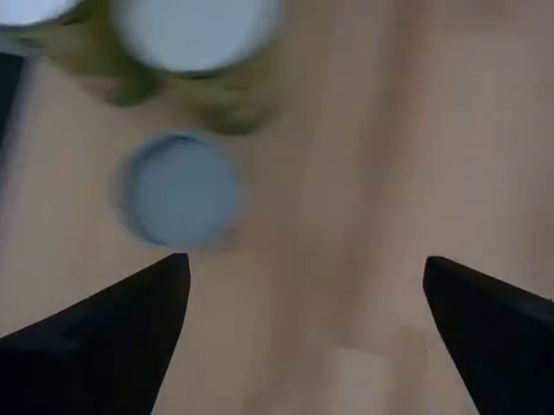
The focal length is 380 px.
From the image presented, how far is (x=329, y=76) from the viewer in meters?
0.295

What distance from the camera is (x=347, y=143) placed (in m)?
0.289

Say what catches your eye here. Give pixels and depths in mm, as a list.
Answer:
- smaller blue-topped can [181, 189]: 195 mm

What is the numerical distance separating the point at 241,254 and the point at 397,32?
0.213 meters

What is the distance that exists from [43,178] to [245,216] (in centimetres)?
14.2

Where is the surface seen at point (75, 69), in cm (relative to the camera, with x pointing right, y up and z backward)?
(-11.1, 7.6, -20.7)

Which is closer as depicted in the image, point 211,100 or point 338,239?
point 211,100

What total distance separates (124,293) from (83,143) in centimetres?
21.4

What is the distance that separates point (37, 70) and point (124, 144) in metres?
0.084

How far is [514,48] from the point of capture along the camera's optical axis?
28.7 centimetres

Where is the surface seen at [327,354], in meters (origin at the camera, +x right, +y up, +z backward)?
(0.037, -0.109, -0.276)

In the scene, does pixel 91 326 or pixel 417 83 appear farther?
pixel 417 83

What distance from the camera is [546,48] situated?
0.937 feet

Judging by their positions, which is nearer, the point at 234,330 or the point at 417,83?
the point at 234,330

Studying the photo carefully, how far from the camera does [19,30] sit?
169 millimetres

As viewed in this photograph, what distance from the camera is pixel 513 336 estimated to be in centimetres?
7.3

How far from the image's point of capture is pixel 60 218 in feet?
0.829

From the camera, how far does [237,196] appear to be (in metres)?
0.193
